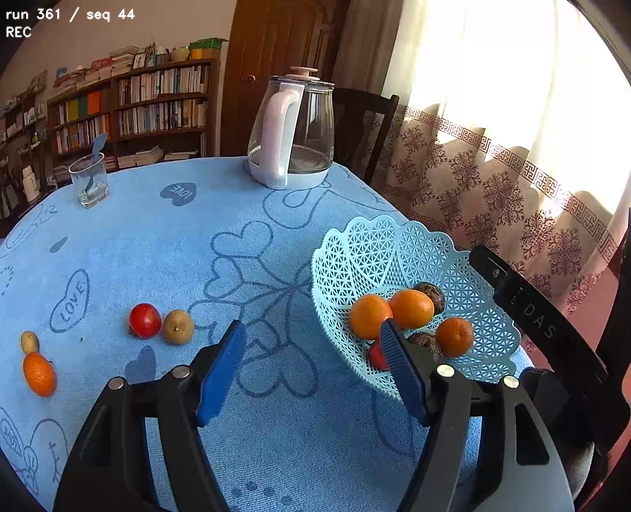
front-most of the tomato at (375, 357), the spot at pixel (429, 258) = the tomato at (375, 357)
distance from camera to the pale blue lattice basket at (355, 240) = 252 millimeters
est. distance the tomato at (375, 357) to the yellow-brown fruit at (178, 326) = 155 millimeters
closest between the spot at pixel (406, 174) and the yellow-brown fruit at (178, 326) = the yellow-brown fruit at (178, 326)
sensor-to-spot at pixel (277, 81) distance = 297 millimeters
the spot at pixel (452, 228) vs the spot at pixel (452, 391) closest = the spot at pixel (452, 391)
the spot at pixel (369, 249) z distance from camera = 263 millimeters
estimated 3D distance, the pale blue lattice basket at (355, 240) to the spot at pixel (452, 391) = 202 millimeters
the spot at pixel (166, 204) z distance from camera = 304 millimeters
